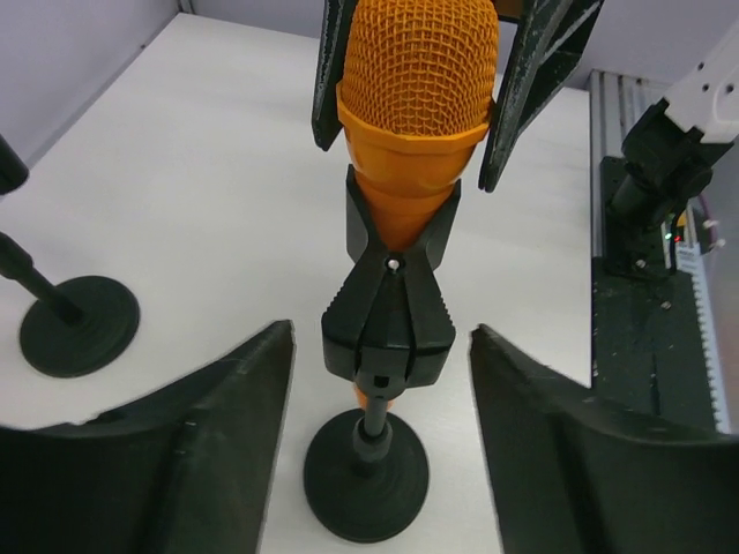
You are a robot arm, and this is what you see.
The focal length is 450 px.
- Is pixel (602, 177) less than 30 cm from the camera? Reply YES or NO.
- NO
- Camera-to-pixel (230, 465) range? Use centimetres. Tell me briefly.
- Estimated at 9.2 cm.
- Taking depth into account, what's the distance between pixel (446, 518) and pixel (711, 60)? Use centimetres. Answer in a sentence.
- That's roughly 46.7 cm.
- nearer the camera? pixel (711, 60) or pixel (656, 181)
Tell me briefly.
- Should be pixel (711, 60).
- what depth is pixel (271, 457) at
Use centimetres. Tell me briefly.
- Roughly 12.7 cm.
